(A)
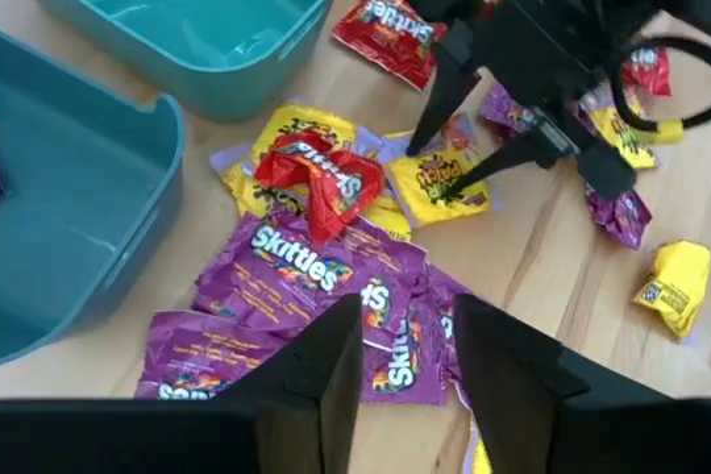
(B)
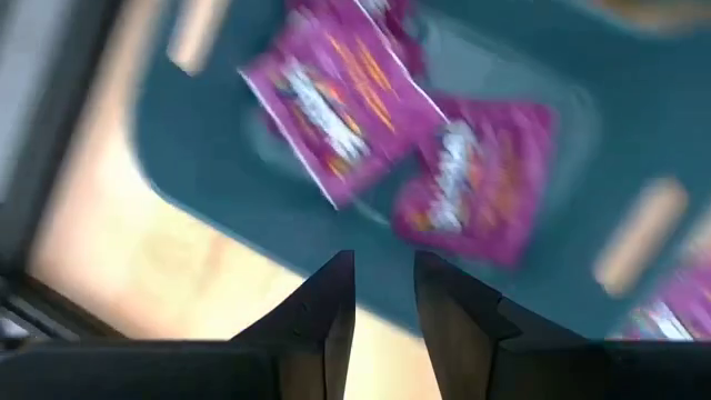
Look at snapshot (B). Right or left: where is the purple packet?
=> right
